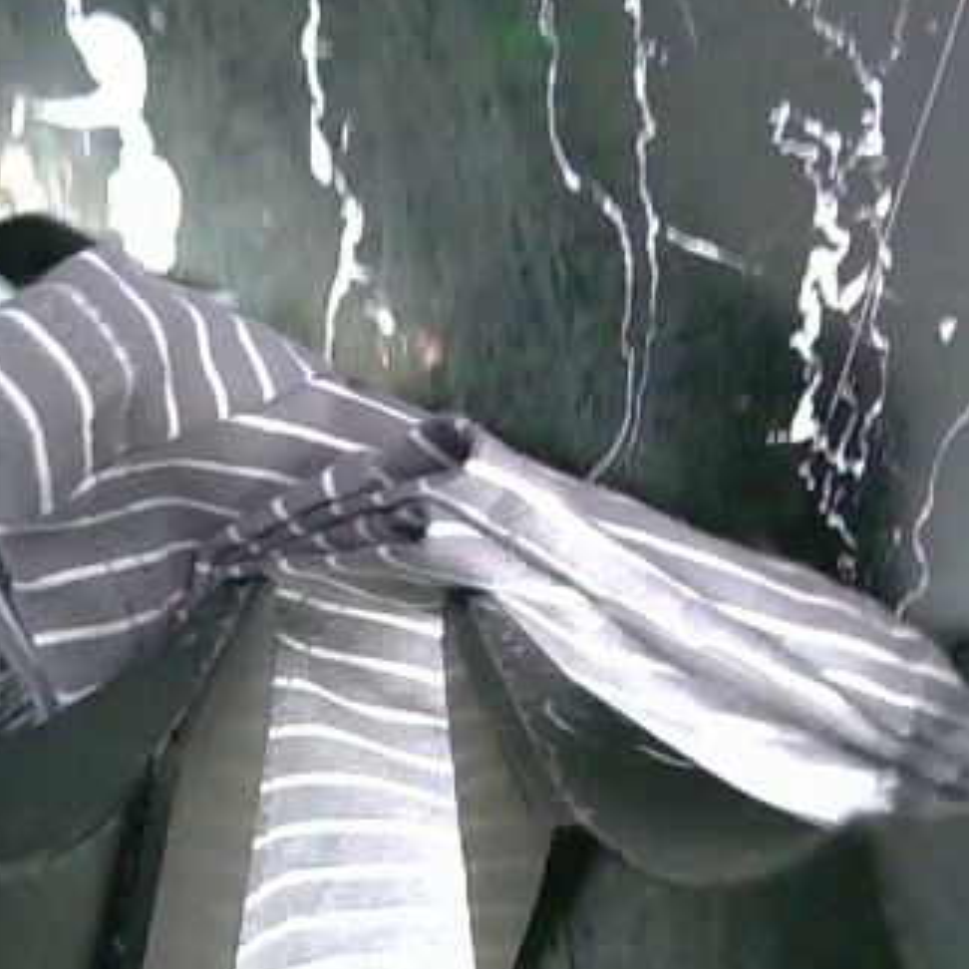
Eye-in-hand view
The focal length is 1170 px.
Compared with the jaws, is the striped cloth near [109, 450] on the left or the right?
Left

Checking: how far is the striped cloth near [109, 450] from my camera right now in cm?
13 cm

